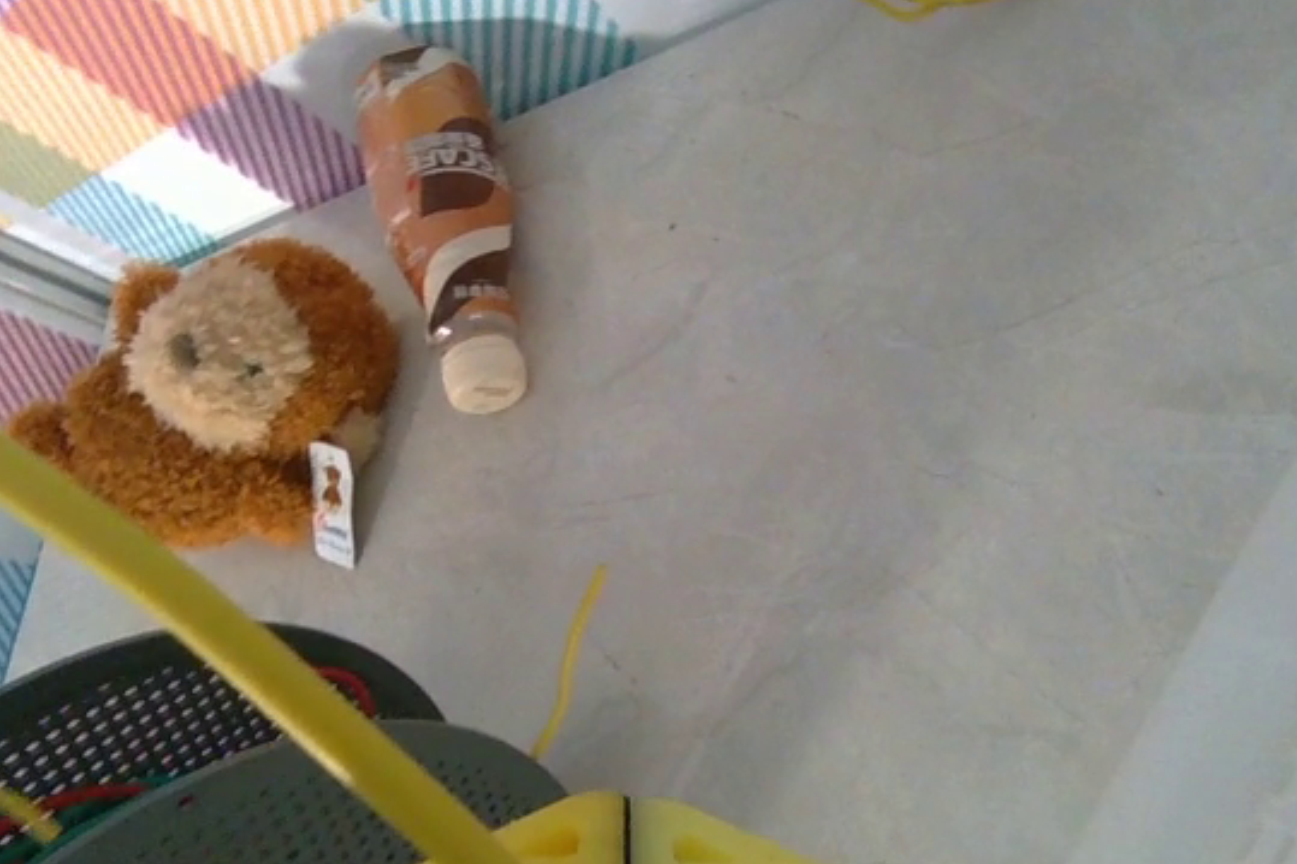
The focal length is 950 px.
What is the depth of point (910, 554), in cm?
26.5
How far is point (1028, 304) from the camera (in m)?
0.27
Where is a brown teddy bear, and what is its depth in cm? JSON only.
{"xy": [244, 357], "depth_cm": 38.8}
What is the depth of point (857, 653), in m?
0.27
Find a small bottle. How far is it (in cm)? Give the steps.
Location: (441, 188)
Edges: (390, 247), (511, 213)
Apparent size = √((511 - 390)² + (247 - 213)²) = 126 px
True size ≈ 5.1 cm
Distance = focal length × true size / apparent size = 950 × 5.1 / 126 = 38.5 cm
